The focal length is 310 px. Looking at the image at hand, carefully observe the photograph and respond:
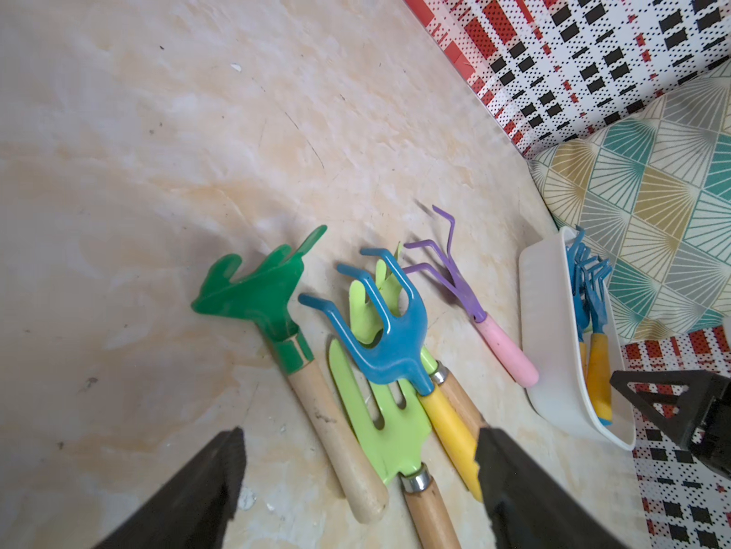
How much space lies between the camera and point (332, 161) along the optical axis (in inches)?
10.01

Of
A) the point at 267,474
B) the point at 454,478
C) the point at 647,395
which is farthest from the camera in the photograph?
the point at 647,395

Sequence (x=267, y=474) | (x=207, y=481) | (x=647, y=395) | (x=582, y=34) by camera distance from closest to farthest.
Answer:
1. (x=207, y=481)
2. (x=267, y=474)
3. (x=647, y=395)
4. (x=582, y=34)

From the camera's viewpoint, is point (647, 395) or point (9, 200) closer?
point (9, 200)

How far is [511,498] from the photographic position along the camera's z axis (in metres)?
0.078

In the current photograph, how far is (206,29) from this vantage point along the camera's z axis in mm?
207

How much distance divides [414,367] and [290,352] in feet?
0.311

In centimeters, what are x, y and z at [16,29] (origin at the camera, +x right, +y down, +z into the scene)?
(-16.3, -10.7, 13.8)

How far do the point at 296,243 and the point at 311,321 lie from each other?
0.051 metres

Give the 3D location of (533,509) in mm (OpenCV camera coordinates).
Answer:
(36, 48, 68)

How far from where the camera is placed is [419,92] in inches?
15.36

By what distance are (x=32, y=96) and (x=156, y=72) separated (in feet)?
0.201

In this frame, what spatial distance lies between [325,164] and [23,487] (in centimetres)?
22.7

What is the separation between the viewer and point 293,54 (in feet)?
0.845

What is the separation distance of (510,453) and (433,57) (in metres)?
0.506

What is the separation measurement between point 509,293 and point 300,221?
306 millimetres

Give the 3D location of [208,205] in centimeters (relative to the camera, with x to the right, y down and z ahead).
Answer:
(-9.2, -3.8, 17.7)

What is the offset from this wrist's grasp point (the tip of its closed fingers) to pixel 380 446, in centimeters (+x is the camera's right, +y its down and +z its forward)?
(1.2, 5.4, 10.5)

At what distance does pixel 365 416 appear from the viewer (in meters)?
0.203

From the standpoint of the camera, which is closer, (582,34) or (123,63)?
(123,63)

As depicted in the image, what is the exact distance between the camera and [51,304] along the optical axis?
0.406 feet

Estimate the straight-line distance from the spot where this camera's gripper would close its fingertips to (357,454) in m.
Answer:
0.090

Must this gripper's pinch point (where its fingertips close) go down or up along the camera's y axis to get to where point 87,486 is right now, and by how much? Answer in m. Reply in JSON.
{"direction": "down", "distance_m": 0.028}

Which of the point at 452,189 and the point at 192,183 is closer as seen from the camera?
the point at 192,183

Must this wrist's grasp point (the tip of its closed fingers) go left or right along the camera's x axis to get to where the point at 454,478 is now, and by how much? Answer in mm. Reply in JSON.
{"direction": "right", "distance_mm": 74}

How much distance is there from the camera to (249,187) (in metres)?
0.197

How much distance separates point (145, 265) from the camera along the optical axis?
14.9 centimetres
